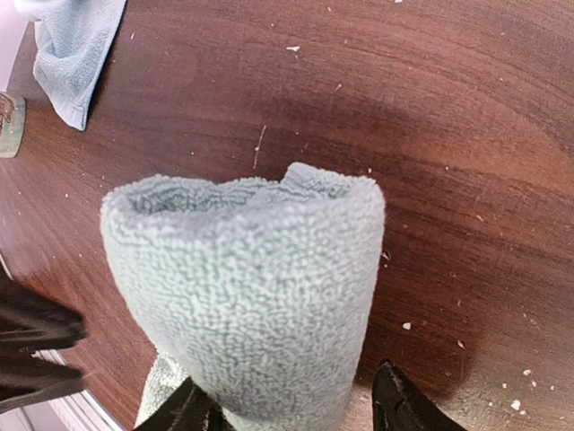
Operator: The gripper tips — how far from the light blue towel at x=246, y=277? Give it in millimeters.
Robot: 62 millimetres.
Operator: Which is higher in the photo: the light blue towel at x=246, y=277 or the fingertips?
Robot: The light blue towel at x=246, y=277.
